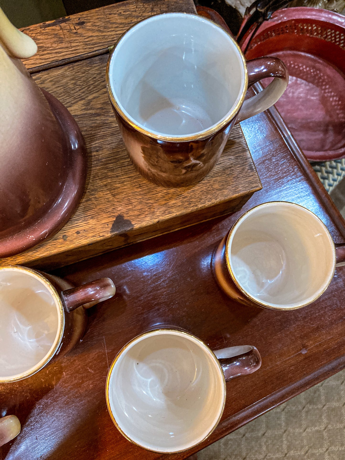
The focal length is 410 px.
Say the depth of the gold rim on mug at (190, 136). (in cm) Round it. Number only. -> 23
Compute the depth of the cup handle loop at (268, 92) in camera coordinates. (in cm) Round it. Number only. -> 28
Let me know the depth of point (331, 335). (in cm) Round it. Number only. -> 34
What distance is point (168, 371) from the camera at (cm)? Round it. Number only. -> 33
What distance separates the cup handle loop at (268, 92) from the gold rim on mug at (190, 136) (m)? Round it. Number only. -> 0.08
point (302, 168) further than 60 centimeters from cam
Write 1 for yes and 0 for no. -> 0
